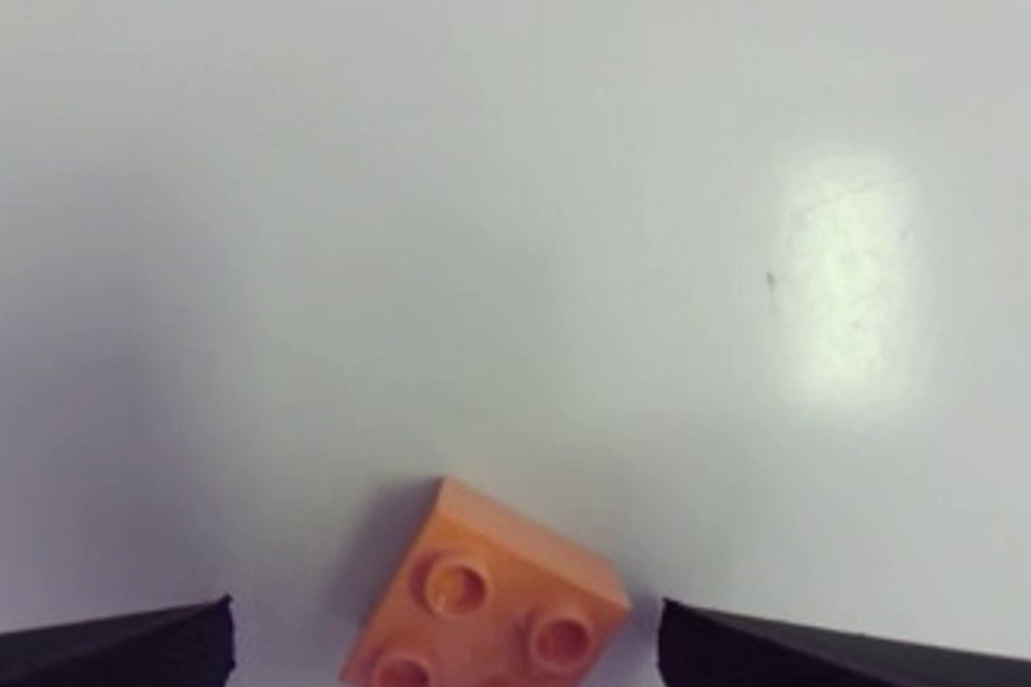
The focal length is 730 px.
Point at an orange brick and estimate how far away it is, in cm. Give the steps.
Pixel: (501, 612)
Edges: (397, 579), (579, 677)
Size in pixels = sqrt((579 - 397)^2 + (677 - 579)^2) = 207 px
Physical size: about 2.9 cm
Depth = focal length * physical size / size in pixels = 730 * 2.9 / 207 = 10.2 cm
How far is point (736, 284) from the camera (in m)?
0.107
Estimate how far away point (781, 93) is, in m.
0.101
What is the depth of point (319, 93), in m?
0.105
